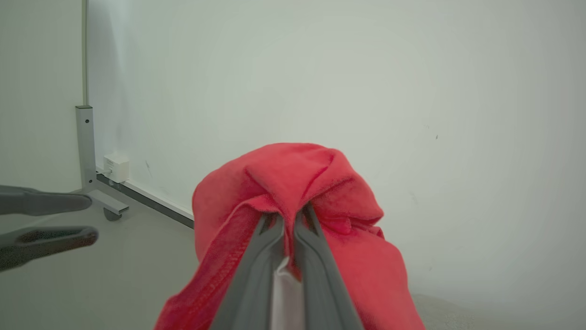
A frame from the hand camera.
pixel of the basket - basket not visible
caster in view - 1
